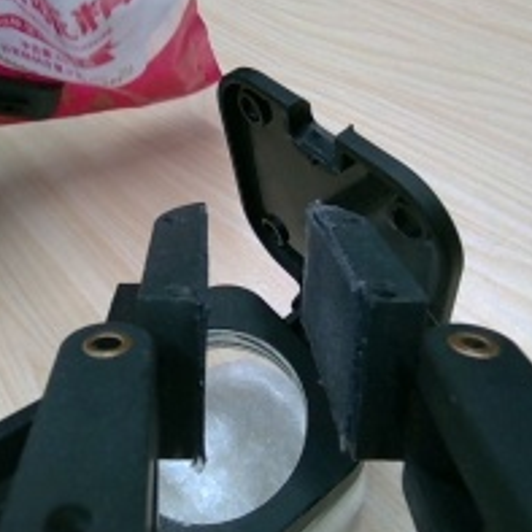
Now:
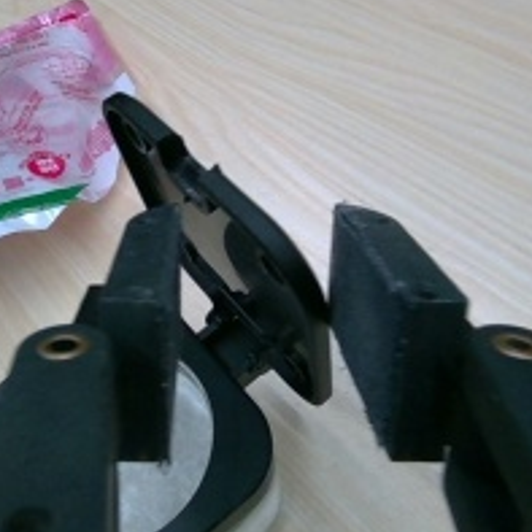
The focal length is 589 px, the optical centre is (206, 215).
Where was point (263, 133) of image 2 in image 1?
hidden
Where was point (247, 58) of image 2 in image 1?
[300, 62]
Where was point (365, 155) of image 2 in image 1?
[425, 152]
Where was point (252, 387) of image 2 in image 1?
hidden
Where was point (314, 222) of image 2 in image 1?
hidden
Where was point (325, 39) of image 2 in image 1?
[377, 41]
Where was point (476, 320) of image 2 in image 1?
out of view
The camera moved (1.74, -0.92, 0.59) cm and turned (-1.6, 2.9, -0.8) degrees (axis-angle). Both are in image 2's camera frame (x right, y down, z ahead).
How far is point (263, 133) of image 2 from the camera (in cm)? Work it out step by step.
In image 1: hidden, so can't triangulate
Depth: about 34.4 cm
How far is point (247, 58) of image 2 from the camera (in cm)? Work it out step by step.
In image 1: (300, 62)
Lens distortion: small
With the camera's turn undone = (300, 62) rotated by (1.6, -2.9, 0.8) degrees = (272, 47)
Disparity in x = 272 - 247 = 25 px
Pixels from centre = 272 - 206 = 66 px
Depth = (focal length * move right - pixels from centre * move ahead) / disparity = (589 * 1.74 - 66 * 0.59) / 25 = (1024.86 - 38.94) / 25 = 985.92 / 25 = 39.4 cm
